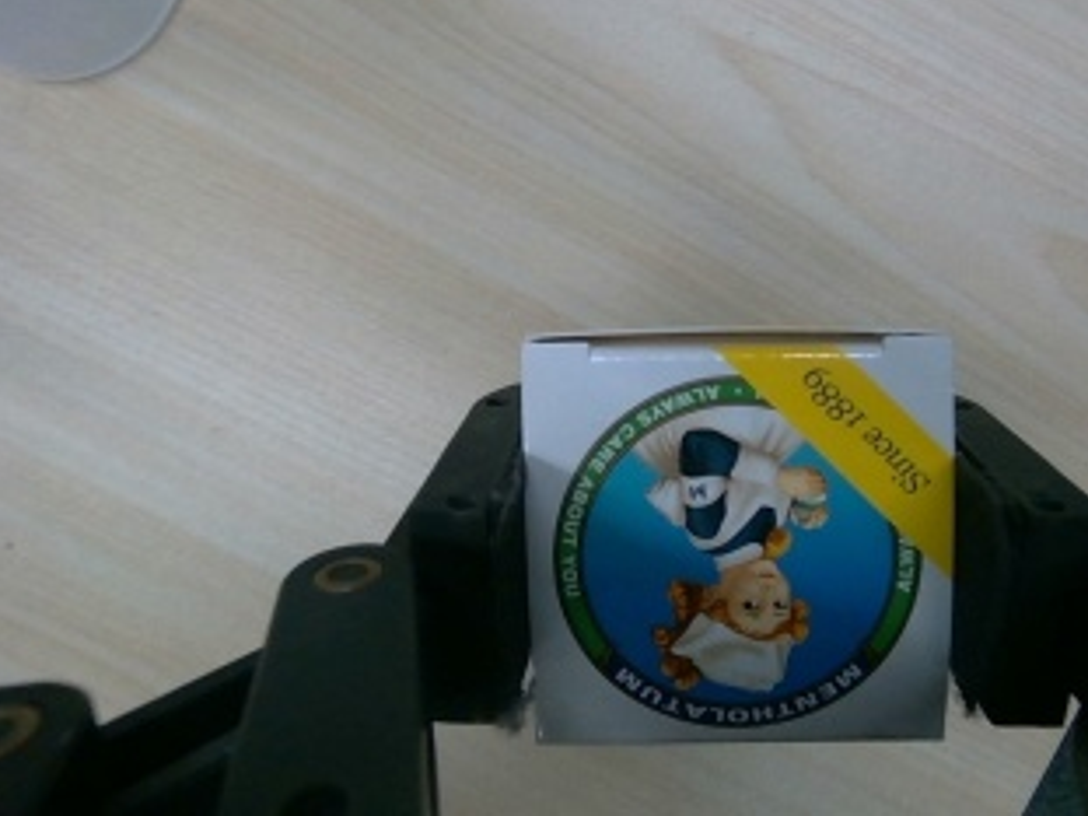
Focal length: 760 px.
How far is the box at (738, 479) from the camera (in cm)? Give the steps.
Actual size ≈ 4.3 cm
Edges: (738, 334), (738, 737)
Apparent size = 737 − 334 = 403 px
Depth = focal length × actual size / apparent size = 760 × 4.3 / 403 = 8.1 cm
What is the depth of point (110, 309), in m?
0.167
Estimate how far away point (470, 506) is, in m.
0.073
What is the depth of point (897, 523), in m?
0.081
